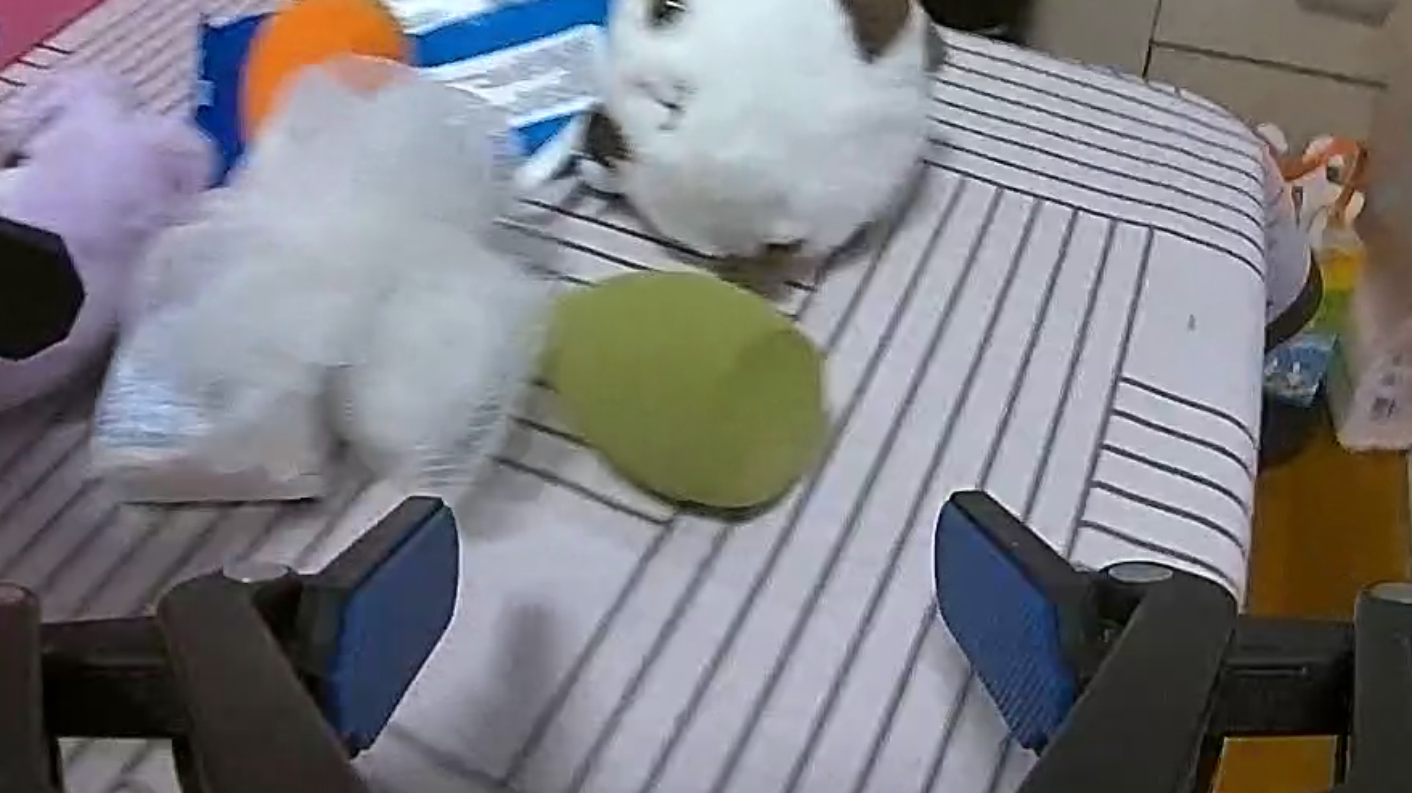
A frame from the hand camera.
If the white plush at 770,63 slides right in the image, does the sideways gap between it and the orange ball get smaller? Format: JSON
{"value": "no"}
After applying np.flipud to the image, which would appear higher, the green egg-shaped sponge or the purple plush at 73,158? Format: JSON
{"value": "the green egg-shaped sponge"}
If this photo were rotated 90 degrees counterclockwise, would the green egg-shaped sponge be above or below the orange ball? Format: JSON
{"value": "above"}
The purple plush at 73,158 would end up on which side, left or right, if the picture were turned through 180°? Format: JSON
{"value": "right"}
To keep the green egg-shaped sponge from colliding with the purple plush at 73,158, which sideways direction in the image should it not be moved, left or right? Format: JSON
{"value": "left"}
